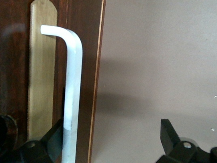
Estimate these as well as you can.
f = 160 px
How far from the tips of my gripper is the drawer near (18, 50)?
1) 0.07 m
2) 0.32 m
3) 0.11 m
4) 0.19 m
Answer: 3
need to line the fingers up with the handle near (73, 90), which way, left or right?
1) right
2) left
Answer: 2
